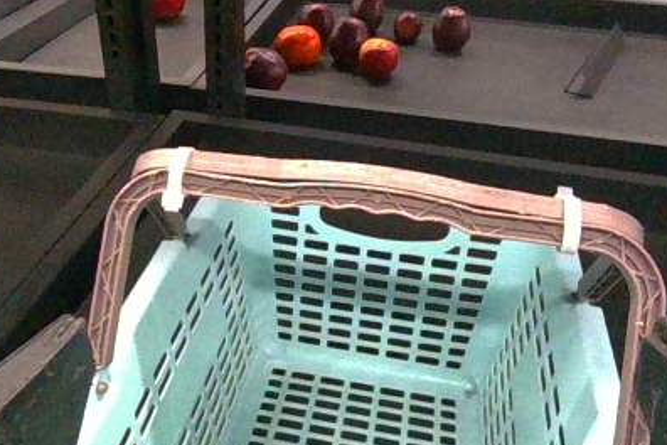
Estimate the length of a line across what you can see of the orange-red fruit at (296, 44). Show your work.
True size ≈ 7.9 cm
Opposite edges: (293, 25), (301, 66)
Apparent size = √((301 − 293)² + (66 − 25)²) = 42 px
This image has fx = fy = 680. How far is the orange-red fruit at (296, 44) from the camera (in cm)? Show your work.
Depth = focal length × true size / apparent size = 680 × 7.9 / 42 = 127.9 cm
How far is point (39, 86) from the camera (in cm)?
104.8
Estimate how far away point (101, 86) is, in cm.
101.8
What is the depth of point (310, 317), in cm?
61.7
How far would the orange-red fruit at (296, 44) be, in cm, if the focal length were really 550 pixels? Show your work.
Depth = focal length × true size / apparent size = 550 × 7.9 / 42 = 103.5 cm
